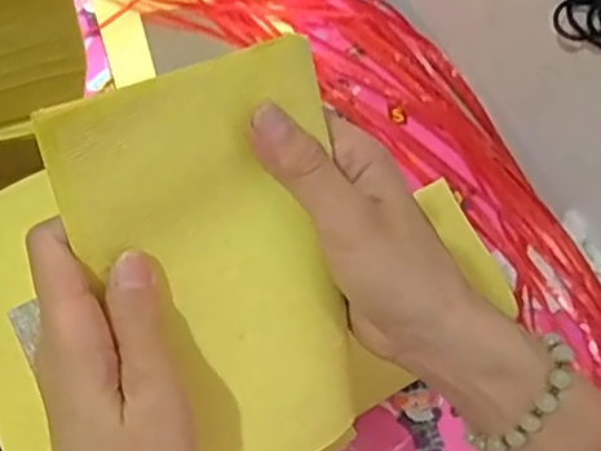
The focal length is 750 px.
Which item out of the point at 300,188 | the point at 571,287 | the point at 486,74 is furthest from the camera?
the point at 486,74

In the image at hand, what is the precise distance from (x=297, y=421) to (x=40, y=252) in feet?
0.405

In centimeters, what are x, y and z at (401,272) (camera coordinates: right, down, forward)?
(3.8, 1.9, 29.6)

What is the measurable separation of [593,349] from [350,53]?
302mm

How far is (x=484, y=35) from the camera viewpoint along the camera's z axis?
1.975ft

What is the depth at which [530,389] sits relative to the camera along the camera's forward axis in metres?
0.315

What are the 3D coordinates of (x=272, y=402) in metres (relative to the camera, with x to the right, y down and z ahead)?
(-0.012, 0.072, 0.301)

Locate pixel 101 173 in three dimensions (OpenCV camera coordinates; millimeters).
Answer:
(-72, -19, 267)

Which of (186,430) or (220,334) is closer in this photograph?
(186,430)

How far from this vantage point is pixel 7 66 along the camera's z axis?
0.381m

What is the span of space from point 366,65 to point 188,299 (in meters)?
0.393

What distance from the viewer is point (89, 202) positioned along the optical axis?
268mm

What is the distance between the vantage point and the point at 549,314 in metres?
0.531

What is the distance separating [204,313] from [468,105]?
40.7 centimetres

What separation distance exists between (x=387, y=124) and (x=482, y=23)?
0.100 m

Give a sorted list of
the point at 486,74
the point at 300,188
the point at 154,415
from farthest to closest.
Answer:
the point at 486,74 > the point at 300,188 > the point at 154,415

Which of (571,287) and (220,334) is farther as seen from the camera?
(571,287)

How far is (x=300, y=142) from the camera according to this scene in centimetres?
29.2

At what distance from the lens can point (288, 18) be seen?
0.670 m

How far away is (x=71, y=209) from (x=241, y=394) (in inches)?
3.94

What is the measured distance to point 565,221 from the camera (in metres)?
0.568

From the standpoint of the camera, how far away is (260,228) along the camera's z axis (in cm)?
29.8

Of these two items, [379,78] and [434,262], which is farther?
[379,78]
